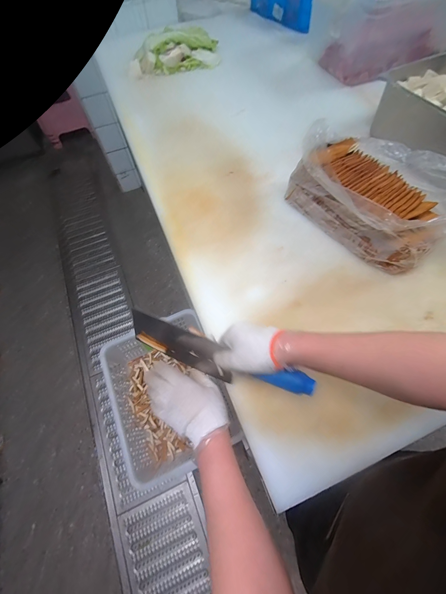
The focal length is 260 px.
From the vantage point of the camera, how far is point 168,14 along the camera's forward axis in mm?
1164

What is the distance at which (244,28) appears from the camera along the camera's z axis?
3.801 ft

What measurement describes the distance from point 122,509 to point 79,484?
20.6cm

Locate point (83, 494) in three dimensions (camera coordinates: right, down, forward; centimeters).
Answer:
(-55.4, 78.9, 103.2)

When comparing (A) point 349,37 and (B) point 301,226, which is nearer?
(B) point 301,226

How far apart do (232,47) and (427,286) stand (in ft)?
4.041

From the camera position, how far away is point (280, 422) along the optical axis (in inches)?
16.80

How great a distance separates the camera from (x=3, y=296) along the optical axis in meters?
1.424

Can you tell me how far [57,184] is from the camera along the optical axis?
1.852 m

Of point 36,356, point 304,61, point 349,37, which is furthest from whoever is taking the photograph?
point 36,356

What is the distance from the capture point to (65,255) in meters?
1.560

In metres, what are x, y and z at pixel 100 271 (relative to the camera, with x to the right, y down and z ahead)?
(-0.708, -0.147, 1.494)

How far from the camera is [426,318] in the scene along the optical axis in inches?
19.48

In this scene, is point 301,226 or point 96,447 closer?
point 301,226

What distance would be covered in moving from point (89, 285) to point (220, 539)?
1.429 meters

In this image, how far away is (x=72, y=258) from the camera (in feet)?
5.081

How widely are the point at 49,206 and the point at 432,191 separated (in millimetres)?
2055

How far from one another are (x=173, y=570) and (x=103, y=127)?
2042mm

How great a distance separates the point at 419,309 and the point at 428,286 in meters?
0.062

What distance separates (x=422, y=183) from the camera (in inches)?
20.71

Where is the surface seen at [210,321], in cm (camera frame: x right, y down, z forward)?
(-2.5, 4.9, 52.0)

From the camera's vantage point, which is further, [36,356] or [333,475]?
[36,356]

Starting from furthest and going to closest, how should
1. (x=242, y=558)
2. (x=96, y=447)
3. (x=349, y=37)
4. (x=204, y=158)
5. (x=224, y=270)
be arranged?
(x=96, y=447) > (x=349, y=37) > (x=204, y=158) > (x=224, y=270) > (x=242, y=558)
